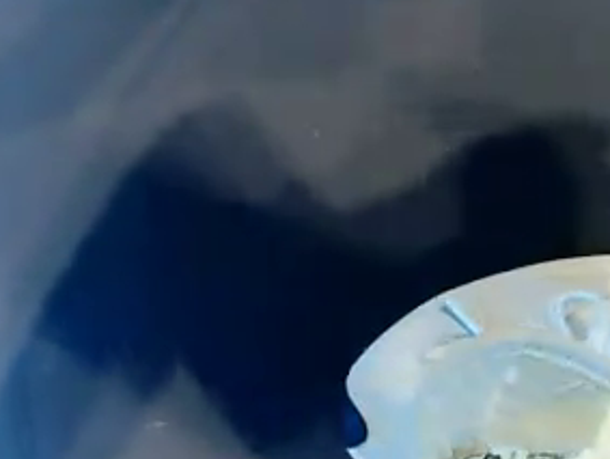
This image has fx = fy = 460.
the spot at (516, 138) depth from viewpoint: 0.17 m
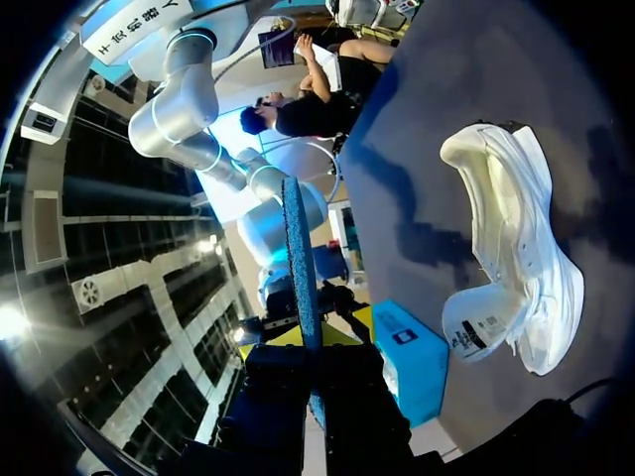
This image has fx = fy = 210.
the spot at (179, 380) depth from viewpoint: 3.10 m
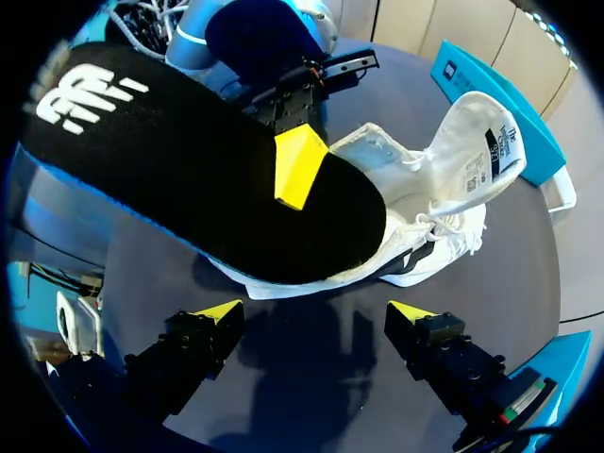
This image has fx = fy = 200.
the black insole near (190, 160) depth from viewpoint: 0.06 m
